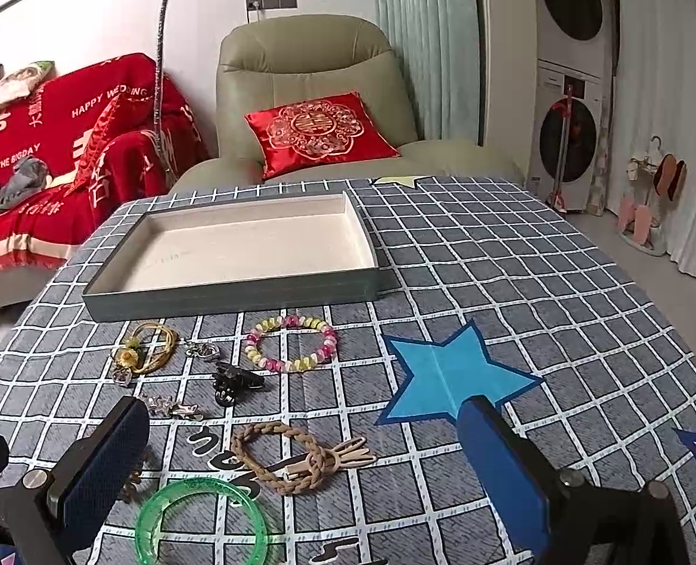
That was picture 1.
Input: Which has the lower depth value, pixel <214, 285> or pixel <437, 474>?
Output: Of pixel <214, 285> and pixel <437, 474>, the lower depth value goes to pixel <437, 474>.
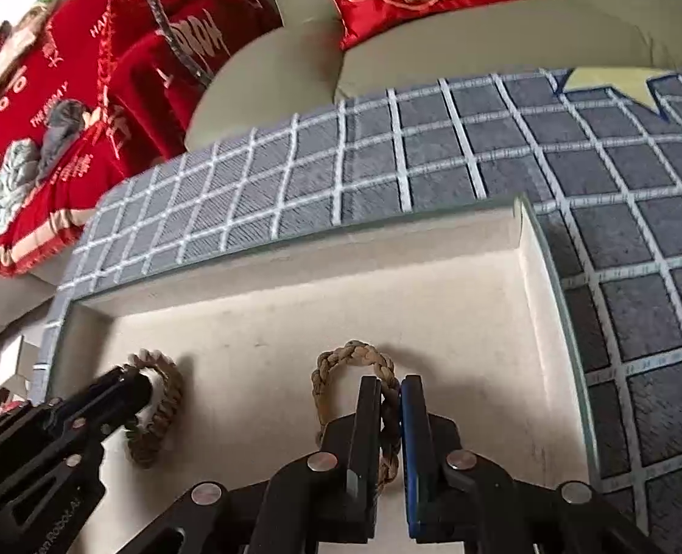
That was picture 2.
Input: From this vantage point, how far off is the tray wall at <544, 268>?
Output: The tray wall at <544, 268> appears at a camera distance of 115 mm.
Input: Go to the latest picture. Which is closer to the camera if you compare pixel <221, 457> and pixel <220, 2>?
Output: For pixel <221, 457> versus pixel <220, 2>, closer to the camera is pixel <221, 457>.
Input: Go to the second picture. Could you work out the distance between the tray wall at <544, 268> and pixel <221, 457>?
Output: The actual distance between the tray wall at <544, 268> and pixel <221, 457> is close to 155 mm.
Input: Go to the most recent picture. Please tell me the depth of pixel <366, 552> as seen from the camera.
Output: The estimated depth of pixel <366, 552> from the camera is 110 mm.
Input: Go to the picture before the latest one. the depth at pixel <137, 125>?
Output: The depth of pixel <137, 125> is 1079 mm.
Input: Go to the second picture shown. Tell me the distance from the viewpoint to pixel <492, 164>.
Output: The z-distance from the camera to pixel <492, 164> is 186 mm.
